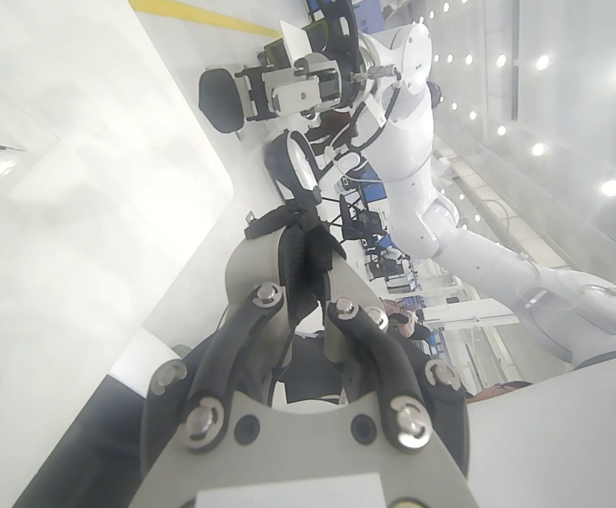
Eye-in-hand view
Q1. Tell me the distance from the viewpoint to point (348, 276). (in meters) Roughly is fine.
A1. 0.1 m

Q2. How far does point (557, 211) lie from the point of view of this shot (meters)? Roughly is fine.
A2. 5.5 m

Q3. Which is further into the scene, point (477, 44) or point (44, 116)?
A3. Point (477, 44)

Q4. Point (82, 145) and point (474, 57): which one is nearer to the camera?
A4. Point (82, 145)

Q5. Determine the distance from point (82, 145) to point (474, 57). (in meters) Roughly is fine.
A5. 9.1 m

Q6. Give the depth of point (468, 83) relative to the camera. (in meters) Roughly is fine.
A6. 6.8 m

